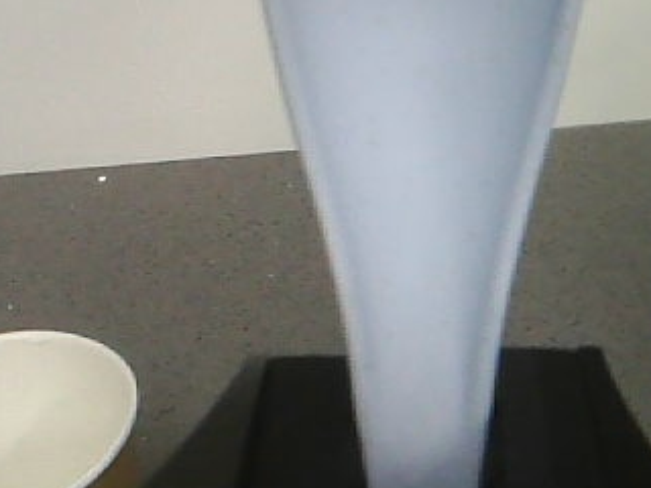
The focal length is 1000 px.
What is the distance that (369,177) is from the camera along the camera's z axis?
10.0cm

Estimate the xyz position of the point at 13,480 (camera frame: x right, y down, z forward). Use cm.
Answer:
(-10.7, 8.1, 37.0)

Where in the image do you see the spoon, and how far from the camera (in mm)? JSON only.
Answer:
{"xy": [428, 86], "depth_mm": 102}

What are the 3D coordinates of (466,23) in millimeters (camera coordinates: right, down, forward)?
(15, -23, 102)

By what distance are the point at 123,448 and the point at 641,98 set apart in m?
0.528

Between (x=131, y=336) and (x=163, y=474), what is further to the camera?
(x=131, y=336)

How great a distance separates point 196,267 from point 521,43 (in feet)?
1.713

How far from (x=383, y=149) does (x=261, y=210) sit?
0.563 metres

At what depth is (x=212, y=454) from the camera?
9.3 cm

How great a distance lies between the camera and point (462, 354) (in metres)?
0.099

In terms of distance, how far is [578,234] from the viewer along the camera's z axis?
0.610 meters

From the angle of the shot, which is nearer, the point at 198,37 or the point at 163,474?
the point at 163,474

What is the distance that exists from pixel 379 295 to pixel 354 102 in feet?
0.065

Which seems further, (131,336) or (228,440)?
(131,336)

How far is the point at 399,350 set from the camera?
0.321 ft

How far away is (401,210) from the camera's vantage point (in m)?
0.100

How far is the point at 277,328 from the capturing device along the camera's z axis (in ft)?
1.827

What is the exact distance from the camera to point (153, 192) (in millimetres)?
690
